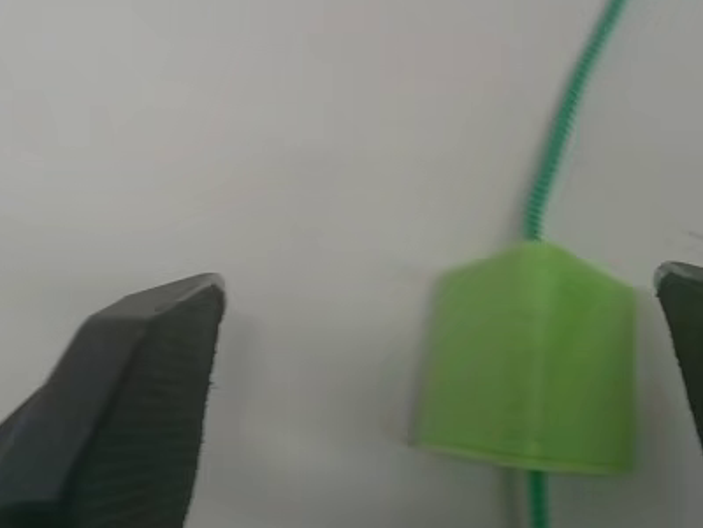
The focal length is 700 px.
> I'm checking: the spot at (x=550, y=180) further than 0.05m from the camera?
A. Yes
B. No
A
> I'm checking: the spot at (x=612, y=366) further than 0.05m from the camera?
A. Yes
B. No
A
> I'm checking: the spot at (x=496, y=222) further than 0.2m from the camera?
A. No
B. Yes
A
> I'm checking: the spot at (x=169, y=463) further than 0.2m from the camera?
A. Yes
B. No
B
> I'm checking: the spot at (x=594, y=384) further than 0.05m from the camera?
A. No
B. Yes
B
